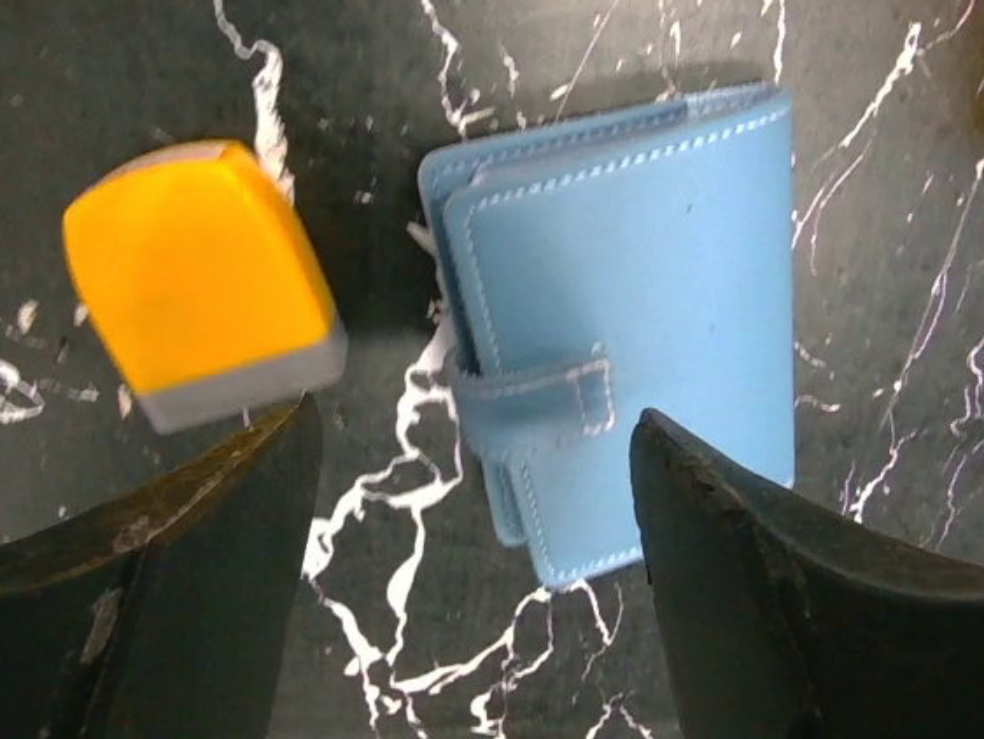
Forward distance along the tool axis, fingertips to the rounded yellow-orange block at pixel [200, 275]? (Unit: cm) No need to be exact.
Approximately 2 cm.
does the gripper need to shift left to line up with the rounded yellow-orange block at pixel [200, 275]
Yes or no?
yes
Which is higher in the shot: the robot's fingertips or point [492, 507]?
The robot's fingertips.
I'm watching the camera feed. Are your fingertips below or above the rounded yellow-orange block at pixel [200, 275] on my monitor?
Below.
